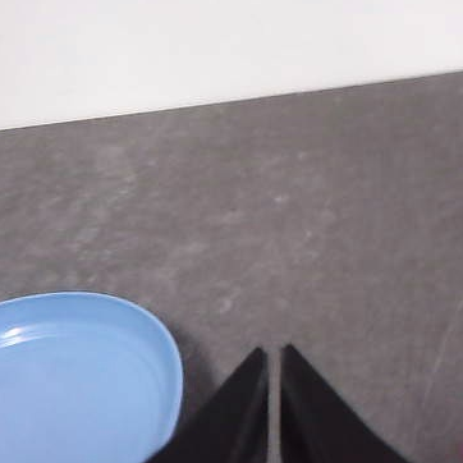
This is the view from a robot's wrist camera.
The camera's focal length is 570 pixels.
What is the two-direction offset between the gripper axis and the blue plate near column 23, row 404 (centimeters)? left by 13 cm; down by 13 cm
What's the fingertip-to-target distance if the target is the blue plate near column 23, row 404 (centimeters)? 24 cm
